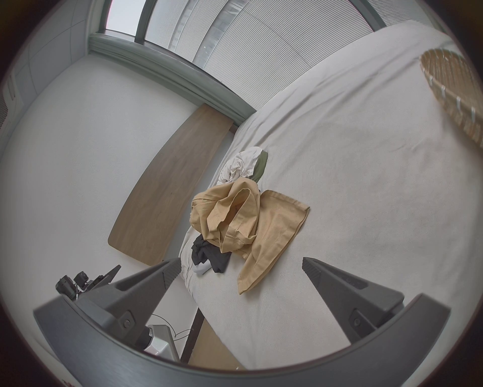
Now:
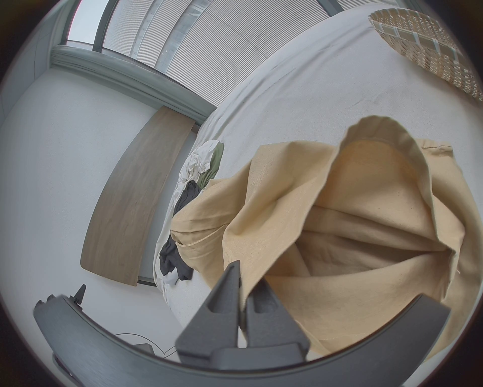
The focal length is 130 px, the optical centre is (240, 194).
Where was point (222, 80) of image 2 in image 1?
[264, 84]
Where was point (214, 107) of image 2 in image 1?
[254, 110]
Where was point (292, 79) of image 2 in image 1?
[341, 102]
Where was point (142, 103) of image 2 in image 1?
[184, 98]
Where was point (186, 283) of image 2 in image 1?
[217, 276]
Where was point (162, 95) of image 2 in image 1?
[204, 93]
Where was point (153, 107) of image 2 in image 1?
[194, 103]
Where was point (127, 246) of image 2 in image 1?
[157, 231]
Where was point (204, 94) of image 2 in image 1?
[245, 96]
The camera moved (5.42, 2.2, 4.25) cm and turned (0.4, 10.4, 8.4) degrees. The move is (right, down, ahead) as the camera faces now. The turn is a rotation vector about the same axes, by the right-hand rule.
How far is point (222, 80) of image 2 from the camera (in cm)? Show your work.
Match in image 1: (264, 84)
Lens distortion: too large to triangulate
Depth by eye ≈ 91.3 cm
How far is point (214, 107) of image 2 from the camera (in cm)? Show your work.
Match in image 1: (254, 110)
Lens distortion: too large to triangulate
Depth by eye ≈ 108.9 cm
